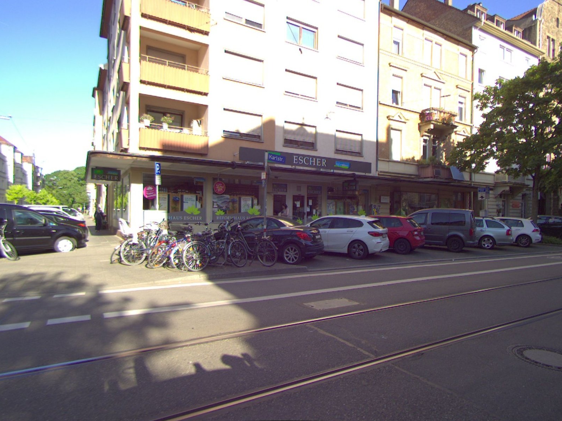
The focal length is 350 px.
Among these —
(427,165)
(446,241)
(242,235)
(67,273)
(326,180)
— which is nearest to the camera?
(67,273)

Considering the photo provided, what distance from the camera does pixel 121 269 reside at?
8403mm

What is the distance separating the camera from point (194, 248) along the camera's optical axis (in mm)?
8807

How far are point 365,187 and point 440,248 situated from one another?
8.57 meters

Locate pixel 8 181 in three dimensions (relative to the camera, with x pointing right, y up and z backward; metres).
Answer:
(-54.66, 5.66, -70.49)

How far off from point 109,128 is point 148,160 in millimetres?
11298

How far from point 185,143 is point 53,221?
615 cm

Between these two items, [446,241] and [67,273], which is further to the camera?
[446,241]

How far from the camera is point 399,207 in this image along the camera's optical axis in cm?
2428

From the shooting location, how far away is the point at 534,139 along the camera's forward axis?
59.6ft

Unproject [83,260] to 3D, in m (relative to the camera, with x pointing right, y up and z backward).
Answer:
(-5.62, -1.36, -9.95)

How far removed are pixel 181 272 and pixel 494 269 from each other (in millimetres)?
8330

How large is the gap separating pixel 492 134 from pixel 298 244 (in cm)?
1465

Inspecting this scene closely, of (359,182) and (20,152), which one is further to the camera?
(20,152)

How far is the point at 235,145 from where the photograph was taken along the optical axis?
17.6 metres

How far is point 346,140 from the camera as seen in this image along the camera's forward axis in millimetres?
21844

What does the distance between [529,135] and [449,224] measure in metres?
7.65

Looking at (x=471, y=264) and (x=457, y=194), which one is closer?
(x=471, y=264)

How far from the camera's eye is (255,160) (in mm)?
17367

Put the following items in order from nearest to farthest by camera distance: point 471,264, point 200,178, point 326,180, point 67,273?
1. point 67,273
2. point 471,264
3. point 200,178
4. point 326,180

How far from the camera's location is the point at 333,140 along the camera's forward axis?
69.6 feet

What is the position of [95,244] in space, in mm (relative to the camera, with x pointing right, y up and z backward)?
(-7212, -1257, -13567)

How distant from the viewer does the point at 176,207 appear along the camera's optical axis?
653 inches
